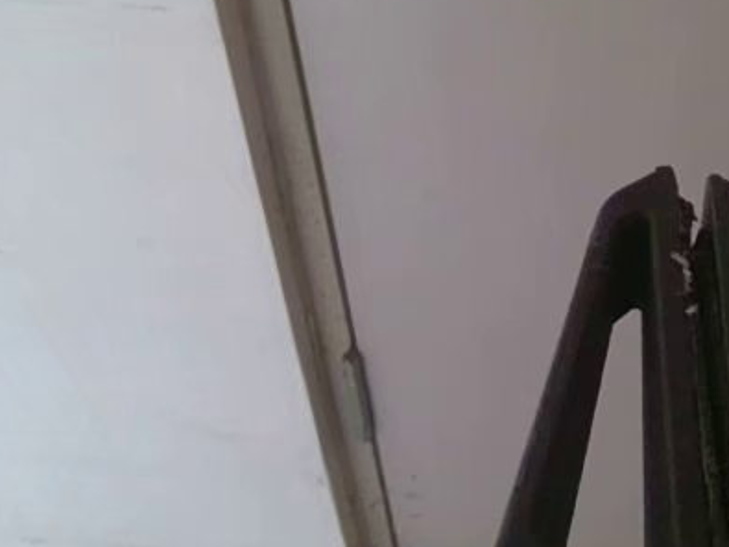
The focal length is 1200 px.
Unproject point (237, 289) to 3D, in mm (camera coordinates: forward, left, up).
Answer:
(946, 90, -12)

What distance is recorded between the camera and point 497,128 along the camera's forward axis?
0.82m

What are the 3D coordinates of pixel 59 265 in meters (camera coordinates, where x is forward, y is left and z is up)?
(0.975, 0.221, 0.006)

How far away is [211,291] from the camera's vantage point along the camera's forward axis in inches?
37.49

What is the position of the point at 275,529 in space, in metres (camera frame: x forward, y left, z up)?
(1.154, 0.076, -0.234)

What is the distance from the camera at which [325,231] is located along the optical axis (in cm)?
93.0

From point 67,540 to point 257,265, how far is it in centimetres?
45.5

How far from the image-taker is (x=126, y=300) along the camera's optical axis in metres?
0.98

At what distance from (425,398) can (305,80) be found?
0.32m

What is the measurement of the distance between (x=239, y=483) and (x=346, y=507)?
96mm

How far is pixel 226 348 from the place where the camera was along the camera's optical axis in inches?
39.23

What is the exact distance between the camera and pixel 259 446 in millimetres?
1073

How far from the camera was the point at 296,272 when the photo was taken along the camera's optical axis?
3.118 ft

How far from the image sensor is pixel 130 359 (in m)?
1.03

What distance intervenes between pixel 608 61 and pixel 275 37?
0.711 ft

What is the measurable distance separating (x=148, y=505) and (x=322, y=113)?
0.47m

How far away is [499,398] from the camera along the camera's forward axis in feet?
3.32

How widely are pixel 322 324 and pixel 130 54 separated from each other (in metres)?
0.28
